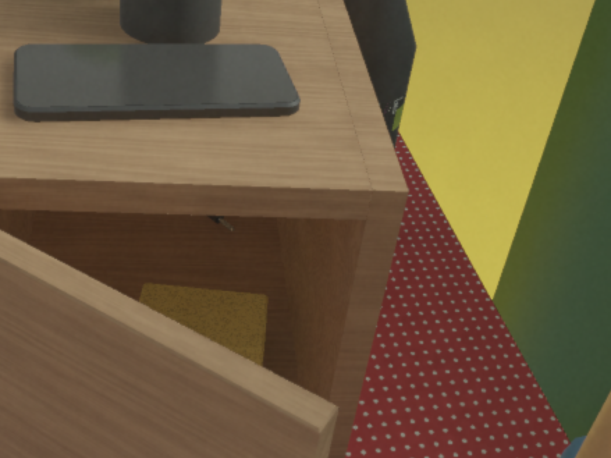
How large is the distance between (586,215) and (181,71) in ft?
2.155

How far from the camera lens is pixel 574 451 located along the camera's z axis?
1.482 feet

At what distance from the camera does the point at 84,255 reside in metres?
0.693

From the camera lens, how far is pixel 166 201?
1.329ft

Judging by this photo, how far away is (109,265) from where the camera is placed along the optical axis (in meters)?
0.688

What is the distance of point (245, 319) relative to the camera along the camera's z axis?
0.608m

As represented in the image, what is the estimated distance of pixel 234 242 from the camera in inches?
28.67

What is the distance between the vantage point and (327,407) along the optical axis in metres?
0.306

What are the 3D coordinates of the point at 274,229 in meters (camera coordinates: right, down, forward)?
(-0.026, 0.000, 0.750)

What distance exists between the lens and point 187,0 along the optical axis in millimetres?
488

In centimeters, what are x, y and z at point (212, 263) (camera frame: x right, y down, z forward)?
(-7.5, 2.8, 70.4)

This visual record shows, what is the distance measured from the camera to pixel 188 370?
0.319 meters

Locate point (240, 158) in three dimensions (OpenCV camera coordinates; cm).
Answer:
(-3.2, -3.4, 42.2)
